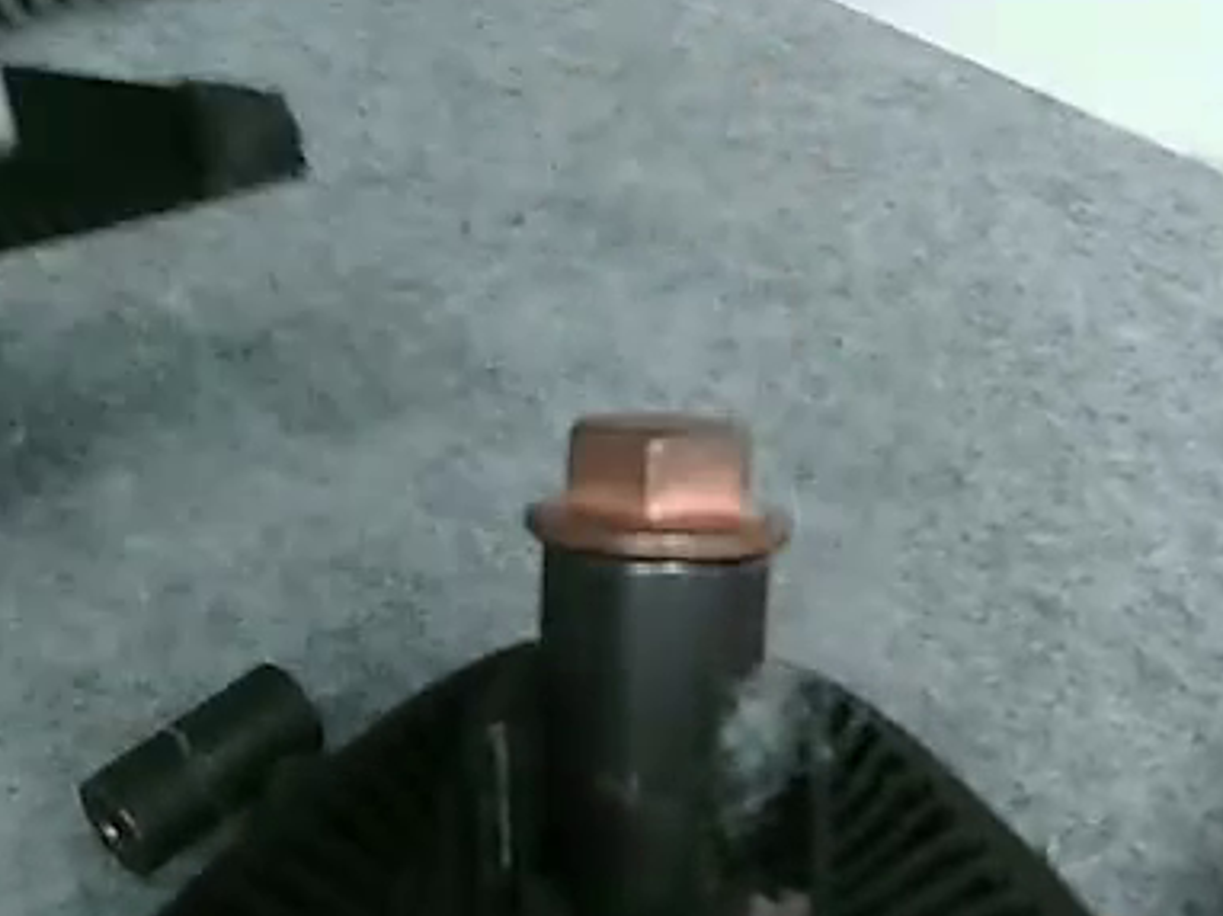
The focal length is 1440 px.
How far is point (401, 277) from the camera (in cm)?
36.0
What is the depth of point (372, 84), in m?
0.440
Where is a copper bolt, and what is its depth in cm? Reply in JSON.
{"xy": [657, 478], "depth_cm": 11.3}
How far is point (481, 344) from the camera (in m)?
0.343
